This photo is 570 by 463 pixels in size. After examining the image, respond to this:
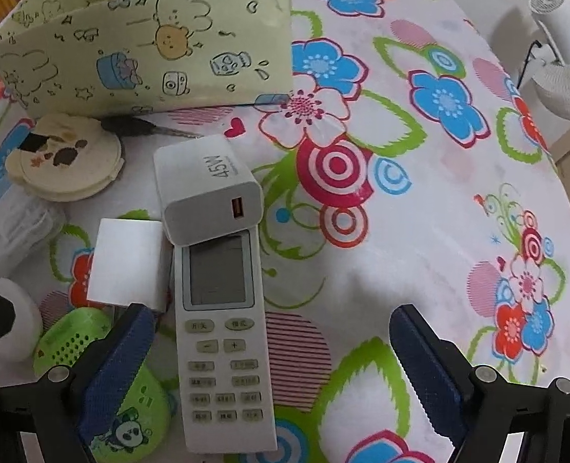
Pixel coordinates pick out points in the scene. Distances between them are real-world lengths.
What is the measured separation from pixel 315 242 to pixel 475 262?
0.356 ft

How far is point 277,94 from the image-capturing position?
7.42 inches

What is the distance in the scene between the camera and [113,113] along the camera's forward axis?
0.186m

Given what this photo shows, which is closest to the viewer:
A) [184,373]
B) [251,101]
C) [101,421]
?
[101,421]

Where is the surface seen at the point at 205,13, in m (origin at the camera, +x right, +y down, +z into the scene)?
(-0.039, -0.109, 0.127)

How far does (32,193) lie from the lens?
6.05 inches

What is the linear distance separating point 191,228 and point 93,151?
0.322ft

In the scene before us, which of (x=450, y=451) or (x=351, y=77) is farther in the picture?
(x=351, y=77)

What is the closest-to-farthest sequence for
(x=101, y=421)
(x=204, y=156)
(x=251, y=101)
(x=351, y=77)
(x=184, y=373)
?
(x=101, y=421) < (x=184, y=373) < (x=204, y=156) < (x=251, y=101) < (x=351, y=77)

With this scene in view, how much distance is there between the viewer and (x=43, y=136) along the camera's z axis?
157mm

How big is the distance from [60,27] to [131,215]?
0.122 meters

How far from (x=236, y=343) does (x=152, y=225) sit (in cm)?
7.2

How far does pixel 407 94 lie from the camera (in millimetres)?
223

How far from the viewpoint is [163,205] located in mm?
127

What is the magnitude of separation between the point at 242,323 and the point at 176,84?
144 mm

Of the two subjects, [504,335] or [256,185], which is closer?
[256,185]

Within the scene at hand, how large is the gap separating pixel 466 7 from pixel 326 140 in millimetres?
620

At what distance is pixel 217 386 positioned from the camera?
130 mm

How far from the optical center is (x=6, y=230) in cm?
14.5

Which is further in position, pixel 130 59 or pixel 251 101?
pixel 251 101

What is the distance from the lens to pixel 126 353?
3.41 inches

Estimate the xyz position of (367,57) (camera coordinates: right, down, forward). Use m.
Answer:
(0.073, -0.148, 0.236)

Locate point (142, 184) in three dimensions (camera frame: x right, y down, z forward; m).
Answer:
(-0.089, -0.029, 0.183)
